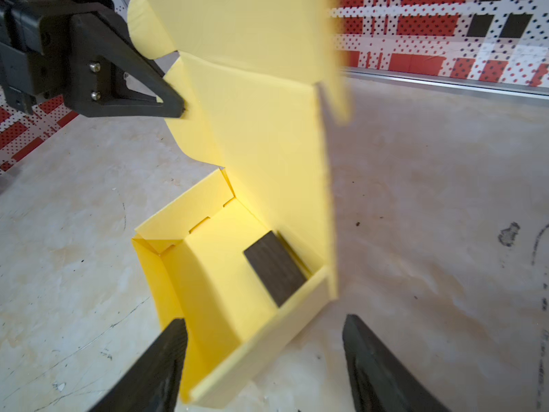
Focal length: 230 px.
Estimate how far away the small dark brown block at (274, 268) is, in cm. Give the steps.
True size ≈ 3.0 cm
Edges: (260, 279), (291, 257)
Size in pixels = sqrt((291 - 260)^2 + (279 - 257)^2) = 38 px
Distance = focal length * true size / size in pixels = 230 * 3.0 / 38 = 18.2 cm
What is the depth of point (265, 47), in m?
0.09
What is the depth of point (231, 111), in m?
0.15
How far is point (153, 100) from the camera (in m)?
0.20
